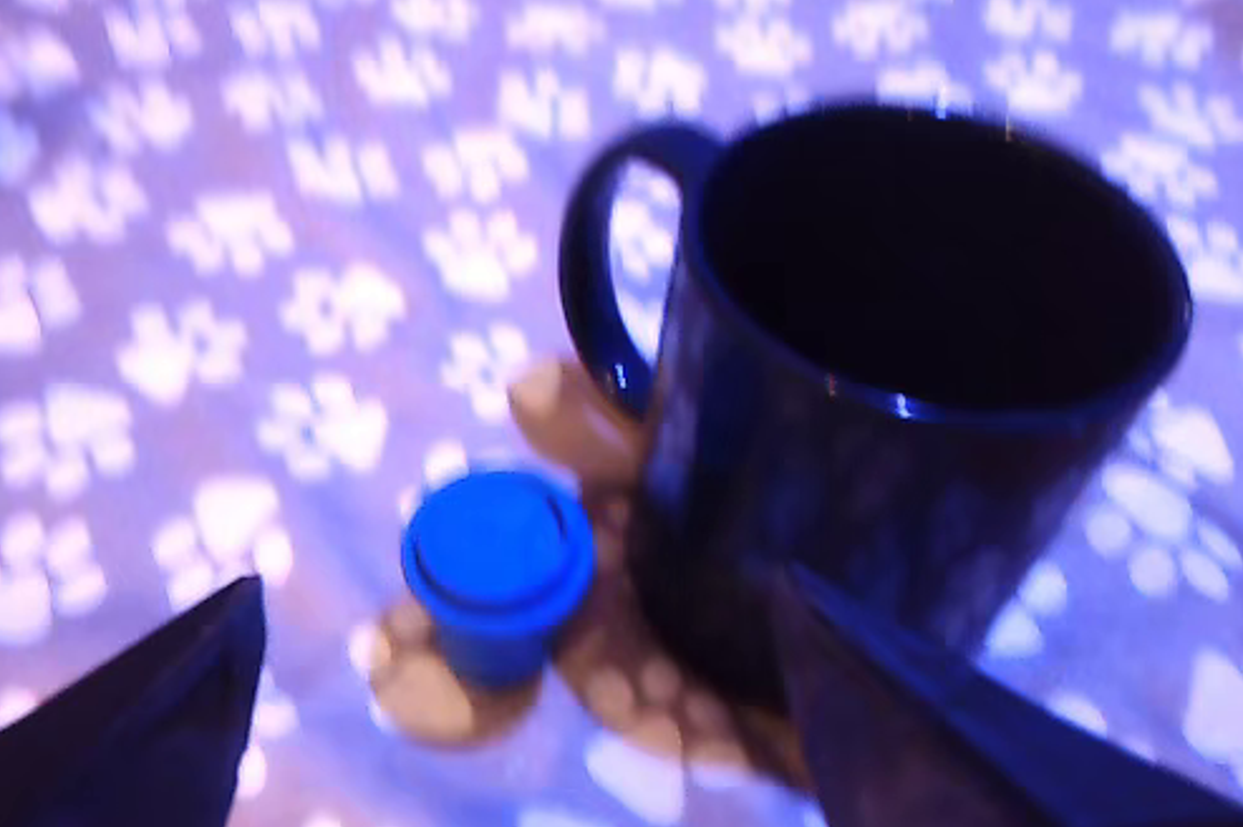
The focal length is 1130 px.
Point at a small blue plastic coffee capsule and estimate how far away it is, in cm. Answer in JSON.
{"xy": [497, 550], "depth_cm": 21.2}
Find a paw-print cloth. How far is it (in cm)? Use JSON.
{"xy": [306, 41], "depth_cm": 39.2}
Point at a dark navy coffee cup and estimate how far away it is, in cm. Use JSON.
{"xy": [924, 316], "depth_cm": 24.3}
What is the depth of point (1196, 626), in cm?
24.3
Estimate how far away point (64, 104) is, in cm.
36.5
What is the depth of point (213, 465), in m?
0.272
